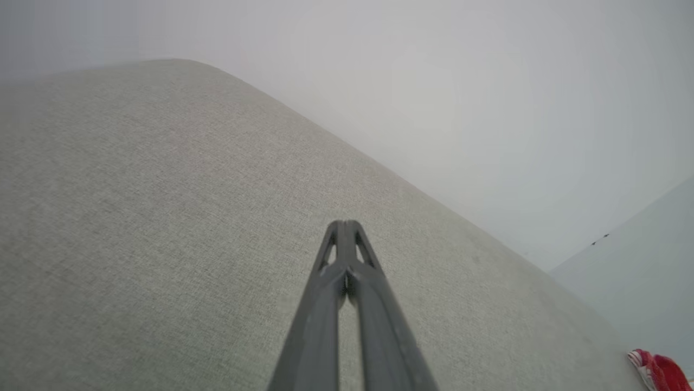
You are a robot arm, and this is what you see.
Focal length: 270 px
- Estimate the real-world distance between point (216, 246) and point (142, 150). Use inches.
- 4.7 inches
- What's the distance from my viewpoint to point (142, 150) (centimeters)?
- 23.3 centimeters
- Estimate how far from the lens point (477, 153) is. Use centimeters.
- 62.3 centimeters
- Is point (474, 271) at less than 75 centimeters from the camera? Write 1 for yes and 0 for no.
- 1
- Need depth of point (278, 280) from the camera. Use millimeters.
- 204 millimeters
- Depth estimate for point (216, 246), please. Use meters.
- 0.199 meters
